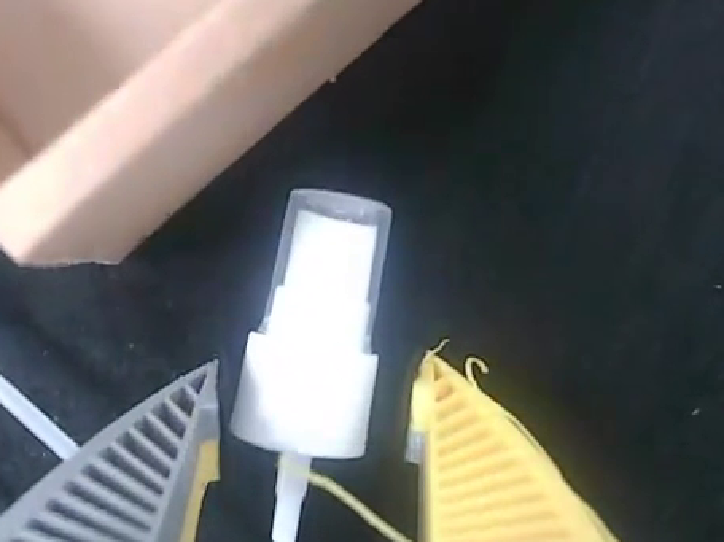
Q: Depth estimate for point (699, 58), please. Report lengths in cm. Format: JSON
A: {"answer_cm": 15.2}
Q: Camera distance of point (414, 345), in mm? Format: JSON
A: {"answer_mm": 141}
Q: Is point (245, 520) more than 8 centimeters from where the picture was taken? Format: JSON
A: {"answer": true}
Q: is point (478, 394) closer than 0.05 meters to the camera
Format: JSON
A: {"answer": false}
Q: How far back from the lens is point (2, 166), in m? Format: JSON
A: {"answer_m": 0.128}
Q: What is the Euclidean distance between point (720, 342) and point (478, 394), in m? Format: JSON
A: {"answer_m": 0.060}
